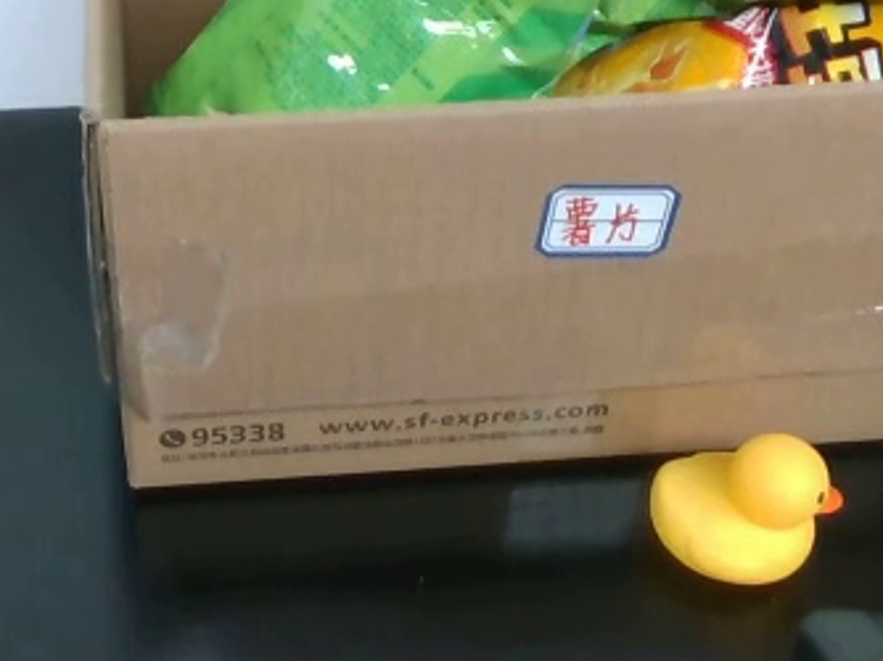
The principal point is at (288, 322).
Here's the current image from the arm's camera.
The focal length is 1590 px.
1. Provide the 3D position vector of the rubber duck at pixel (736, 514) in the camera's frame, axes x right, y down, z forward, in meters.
0.138, 0.059, 0.494
